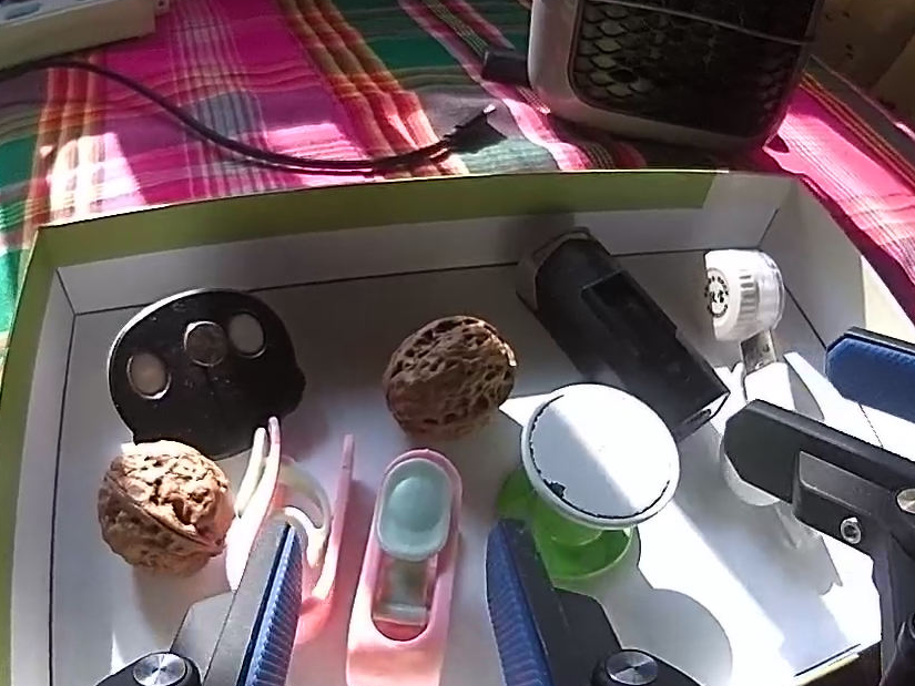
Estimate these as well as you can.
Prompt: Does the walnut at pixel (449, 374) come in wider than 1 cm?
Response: Yep.

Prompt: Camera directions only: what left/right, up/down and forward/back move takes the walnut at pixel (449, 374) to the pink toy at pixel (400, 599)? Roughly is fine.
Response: Left 1 cm, down 4 cm and back 3 cm.

